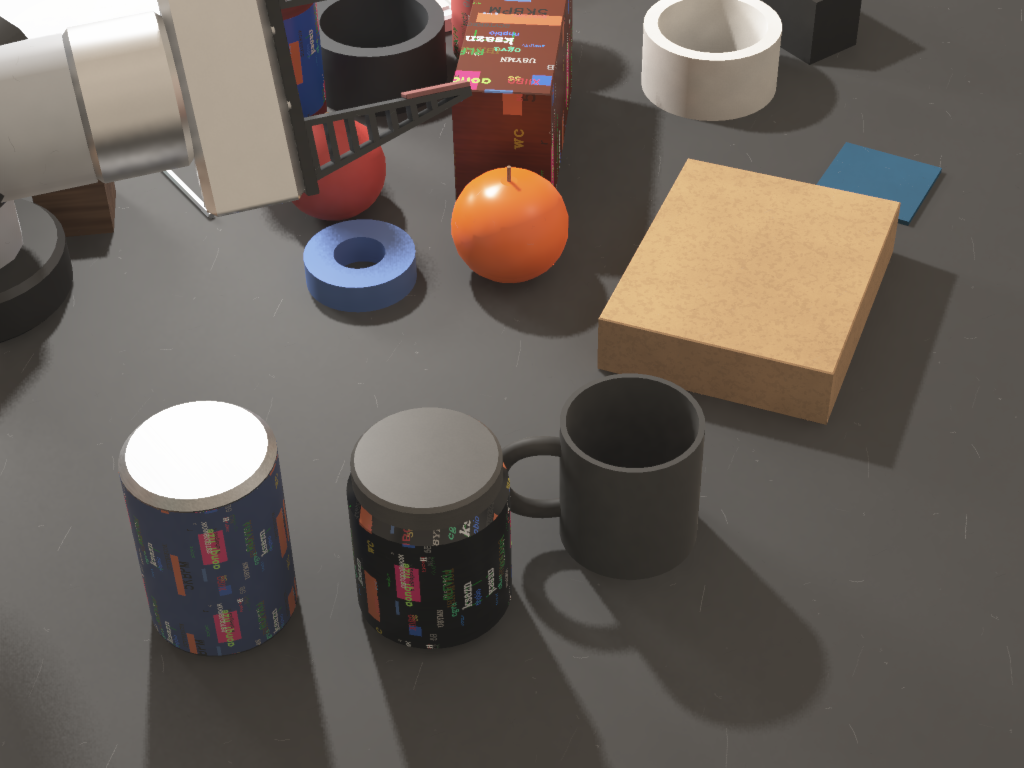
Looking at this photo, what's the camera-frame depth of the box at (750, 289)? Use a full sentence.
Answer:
In camera coordinates, the box at (750, 289) has a depth of 102.8 cm.
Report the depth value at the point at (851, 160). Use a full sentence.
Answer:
From the viewpoint of this photo, the point at (851, 160) is 118.5 cm away.
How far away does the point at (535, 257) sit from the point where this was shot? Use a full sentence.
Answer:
From the lens, the point at (535, 257) is about 106.3 cm away.
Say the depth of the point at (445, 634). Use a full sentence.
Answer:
The point at (445, 634) is at a depth of 86.8 cm.
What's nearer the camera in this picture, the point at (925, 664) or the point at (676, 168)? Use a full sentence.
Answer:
Checking the point at (925, 664) against the point at (676, 168), the one with less depth is the point at (925, 664).
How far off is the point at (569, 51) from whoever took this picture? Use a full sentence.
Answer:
The distance between the lens and the point at (569, 51) is 121.5 cm.
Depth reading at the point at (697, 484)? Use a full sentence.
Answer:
The point at (697, 484) has a depth from the camera of 89.8 cm.
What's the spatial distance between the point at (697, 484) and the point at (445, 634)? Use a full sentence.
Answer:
The distance separating the point at (697, 484) and the point at (445, 634) is roughly 14.8 cm.
